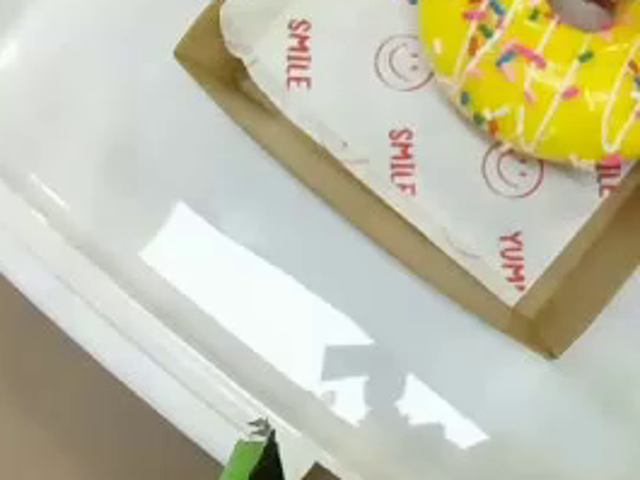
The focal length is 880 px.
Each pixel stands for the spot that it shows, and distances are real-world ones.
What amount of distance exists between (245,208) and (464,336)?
7.3cm

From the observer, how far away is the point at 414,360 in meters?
0.246

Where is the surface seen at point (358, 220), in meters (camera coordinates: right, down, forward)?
(0.011, -0.005, 0.249)

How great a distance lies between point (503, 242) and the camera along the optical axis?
0.815 feet

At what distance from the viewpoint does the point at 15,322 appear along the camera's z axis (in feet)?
0.856

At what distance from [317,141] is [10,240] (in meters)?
0.093

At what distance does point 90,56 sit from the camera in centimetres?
26.5

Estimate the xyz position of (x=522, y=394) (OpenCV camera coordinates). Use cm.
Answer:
(5.7, 4.4, 24.2)

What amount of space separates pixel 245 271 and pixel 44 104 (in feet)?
0.270

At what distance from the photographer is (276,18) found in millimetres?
260

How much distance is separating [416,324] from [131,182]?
0.094 metres

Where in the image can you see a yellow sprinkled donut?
(583, 8)

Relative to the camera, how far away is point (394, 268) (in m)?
0.251

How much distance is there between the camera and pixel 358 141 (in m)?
0.256

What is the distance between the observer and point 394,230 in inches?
9.85
